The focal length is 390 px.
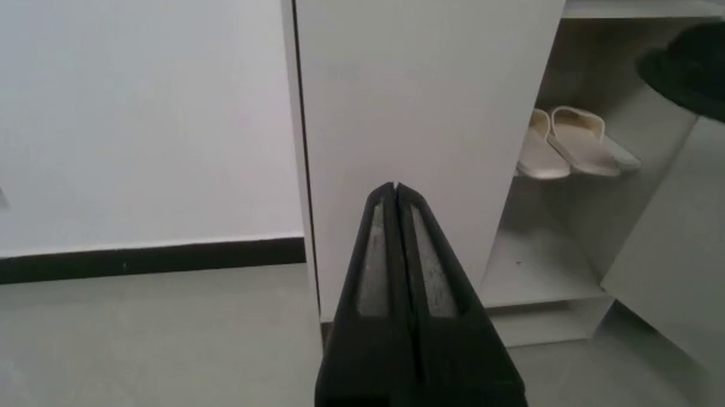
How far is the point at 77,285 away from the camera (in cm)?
73.5

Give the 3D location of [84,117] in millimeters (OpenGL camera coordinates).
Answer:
(-405, 126, -573)

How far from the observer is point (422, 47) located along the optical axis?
32.3cm

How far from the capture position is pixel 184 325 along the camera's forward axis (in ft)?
2.220

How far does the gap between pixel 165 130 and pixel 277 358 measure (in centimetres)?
39.9

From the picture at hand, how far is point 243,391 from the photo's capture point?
1.943 feet

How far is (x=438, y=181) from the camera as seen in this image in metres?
0.410

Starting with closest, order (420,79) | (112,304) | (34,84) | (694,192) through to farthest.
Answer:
(420,79) < (694,192) < (34,84) < (112,304)

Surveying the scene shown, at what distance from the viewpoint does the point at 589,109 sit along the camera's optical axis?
2.033 feet

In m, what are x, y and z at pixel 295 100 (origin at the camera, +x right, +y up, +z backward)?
(-0.056, 0.085, -0.327)

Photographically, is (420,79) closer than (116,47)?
Yes

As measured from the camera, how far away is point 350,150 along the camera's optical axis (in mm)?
369

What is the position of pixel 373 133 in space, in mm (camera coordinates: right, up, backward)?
(10, 63, -363)

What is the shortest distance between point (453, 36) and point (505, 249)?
1.412 ft

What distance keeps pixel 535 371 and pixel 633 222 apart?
278 mm

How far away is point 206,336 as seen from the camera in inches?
26.06

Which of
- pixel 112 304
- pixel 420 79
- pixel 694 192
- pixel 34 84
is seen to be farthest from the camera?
pixel 112 304

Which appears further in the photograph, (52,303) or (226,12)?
(52,303)

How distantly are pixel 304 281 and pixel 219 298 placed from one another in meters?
0.158

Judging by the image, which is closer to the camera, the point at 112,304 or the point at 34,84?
the point at 34,84

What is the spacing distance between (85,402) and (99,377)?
0.040m

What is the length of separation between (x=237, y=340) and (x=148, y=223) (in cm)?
26.1

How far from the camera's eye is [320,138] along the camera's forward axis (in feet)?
1.169
